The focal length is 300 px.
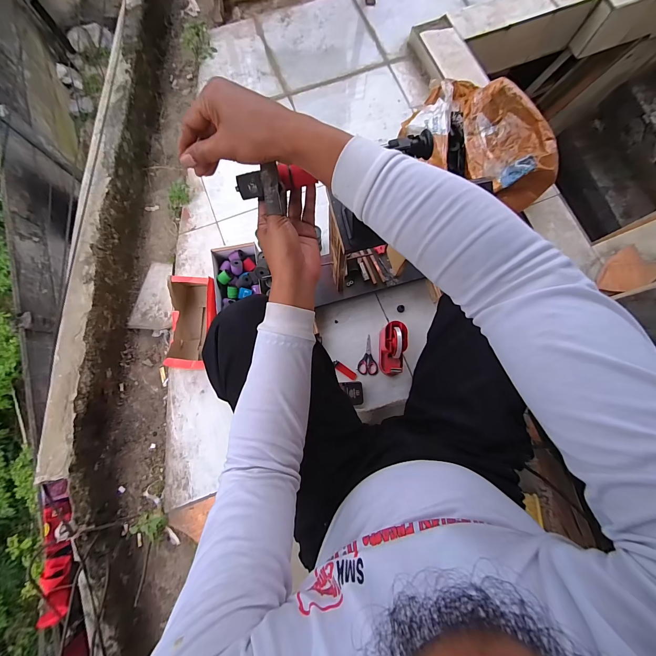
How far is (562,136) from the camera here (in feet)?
6.02

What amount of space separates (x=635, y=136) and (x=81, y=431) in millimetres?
2888

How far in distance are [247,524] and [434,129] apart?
1032mm

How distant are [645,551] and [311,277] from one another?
375 millimetres

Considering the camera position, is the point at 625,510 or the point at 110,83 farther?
the point at 110,83

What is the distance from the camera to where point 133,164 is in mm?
1017

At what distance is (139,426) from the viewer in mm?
912

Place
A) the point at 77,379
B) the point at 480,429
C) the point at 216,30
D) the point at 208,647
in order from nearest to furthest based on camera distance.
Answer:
the point at 208,647 → the point at 480,429 → the point at 77,379 → the point at 216,30

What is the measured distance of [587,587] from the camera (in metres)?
0.17

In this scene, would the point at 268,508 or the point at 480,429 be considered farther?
the point at 480,429

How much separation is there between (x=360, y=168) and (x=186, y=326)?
811 millimetres

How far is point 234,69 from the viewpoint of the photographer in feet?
3.74

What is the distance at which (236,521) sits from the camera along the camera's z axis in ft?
1.03

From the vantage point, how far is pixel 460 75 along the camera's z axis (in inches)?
41.90

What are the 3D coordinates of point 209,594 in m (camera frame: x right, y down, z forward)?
(-0.100, 0.226, 0.254)

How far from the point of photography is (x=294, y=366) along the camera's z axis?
1.313 feet

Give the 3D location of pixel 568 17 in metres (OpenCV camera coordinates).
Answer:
(0.970, -1.251, 1.206)

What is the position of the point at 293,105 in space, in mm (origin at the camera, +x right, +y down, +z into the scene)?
(-129, -822, 1108)

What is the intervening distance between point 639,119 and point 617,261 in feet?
4.73

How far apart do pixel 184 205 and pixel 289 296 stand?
0.85m

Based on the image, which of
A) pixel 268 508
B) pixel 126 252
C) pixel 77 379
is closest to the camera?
pixel 268 508

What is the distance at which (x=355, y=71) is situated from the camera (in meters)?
1.13

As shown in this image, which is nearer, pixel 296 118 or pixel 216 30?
pixel 296 118
